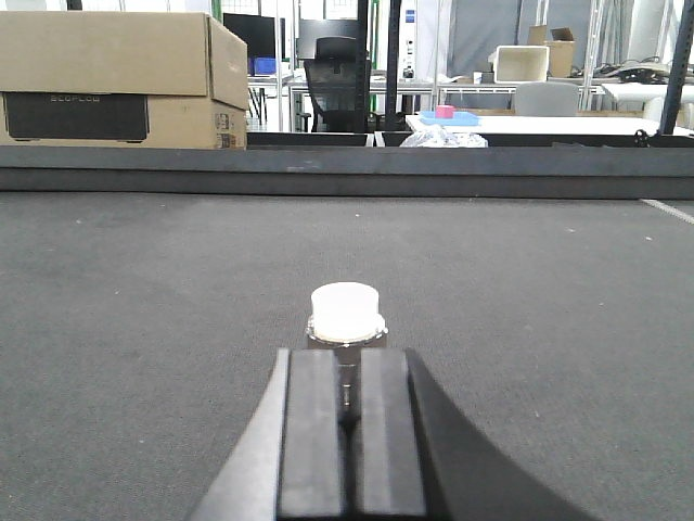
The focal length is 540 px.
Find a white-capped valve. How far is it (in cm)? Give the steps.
Pixel: (344, 314)
Opposite edges: (311, 314), (381, 314)
Size in pixels = 381 - 311 = 70 px
Physical size: about 4.2 cm
Depth = focal length * physical size / size in pixels = 540 * 4.2 / 70 = 32.4 cm
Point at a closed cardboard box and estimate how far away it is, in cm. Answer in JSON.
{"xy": [108, 76], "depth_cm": 90.3}
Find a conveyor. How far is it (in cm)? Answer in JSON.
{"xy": [142, 292], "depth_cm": 56.3}
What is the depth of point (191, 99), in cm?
91.4
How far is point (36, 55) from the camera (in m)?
0.896
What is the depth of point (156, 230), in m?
0.751
